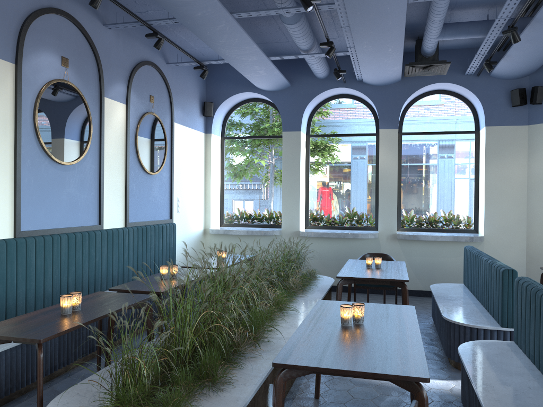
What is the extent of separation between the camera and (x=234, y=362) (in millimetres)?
2896

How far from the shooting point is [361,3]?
14.7 ft

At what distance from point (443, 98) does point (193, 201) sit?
14.8 feet

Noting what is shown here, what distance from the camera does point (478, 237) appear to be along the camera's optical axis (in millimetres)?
7042

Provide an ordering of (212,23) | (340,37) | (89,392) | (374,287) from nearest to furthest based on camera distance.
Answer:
(89,392), (212,23), (374,287), (340,37)

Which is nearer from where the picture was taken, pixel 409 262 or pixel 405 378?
pixel 405 378

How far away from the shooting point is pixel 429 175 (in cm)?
791

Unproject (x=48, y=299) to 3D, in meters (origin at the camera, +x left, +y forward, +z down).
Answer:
(2.12, 4.47, 0.91)

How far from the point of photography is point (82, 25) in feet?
16.4

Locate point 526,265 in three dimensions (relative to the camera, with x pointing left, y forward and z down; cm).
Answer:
(-385, 709, 94)

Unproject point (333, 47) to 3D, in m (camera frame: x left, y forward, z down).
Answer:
(-0.76, 5.74, -1.90)

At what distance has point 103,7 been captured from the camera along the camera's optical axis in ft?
17.7

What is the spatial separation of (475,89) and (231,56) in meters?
3.85

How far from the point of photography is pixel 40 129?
4429 mm

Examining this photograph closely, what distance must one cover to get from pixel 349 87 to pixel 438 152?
6.10 ft

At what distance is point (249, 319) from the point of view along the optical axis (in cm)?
366

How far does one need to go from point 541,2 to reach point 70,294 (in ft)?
19.6

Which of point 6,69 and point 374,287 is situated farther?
point 374,287

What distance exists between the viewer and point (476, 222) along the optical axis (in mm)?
7715

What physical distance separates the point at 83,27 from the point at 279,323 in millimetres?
3723

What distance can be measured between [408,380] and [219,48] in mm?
4842

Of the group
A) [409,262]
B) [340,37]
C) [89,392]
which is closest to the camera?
[89,392]

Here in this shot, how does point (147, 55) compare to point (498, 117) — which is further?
point (498, 117)
